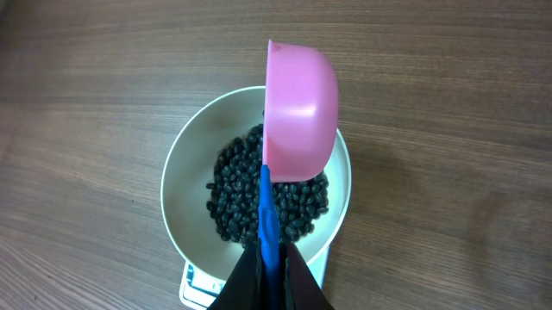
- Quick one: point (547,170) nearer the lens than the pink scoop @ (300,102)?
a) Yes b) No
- b
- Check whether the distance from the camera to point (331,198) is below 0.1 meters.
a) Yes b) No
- b
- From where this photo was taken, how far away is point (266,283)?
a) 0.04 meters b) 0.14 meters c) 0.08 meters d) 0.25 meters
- c
